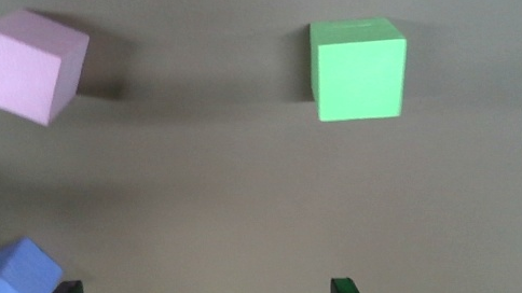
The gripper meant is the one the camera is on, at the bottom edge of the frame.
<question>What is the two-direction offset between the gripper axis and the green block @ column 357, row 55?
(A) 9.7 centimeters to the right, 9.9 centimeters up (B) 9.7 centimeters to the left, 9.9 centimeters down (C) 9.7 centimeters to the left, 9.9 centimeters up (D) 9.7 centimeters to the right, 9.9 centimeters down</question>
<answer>(A)</answer>
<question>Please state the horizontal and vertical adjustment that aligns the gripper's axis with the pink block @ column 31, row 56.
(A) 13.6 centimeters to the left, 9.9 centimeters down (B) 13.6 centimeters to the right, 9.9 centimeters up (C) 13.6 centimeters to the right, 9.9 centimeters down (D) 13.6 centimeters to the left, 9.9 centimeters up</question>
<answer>(D)</answer>
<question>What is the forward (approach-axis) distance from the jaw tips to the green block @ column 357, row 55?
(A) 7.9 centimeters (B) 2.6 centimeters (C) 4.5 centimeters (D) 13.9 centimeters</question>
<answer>(D)</answer>
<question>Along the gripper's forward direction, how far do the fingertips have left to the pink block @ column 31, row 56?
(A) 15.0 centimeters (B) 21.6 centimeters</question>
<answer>(A)</answer>
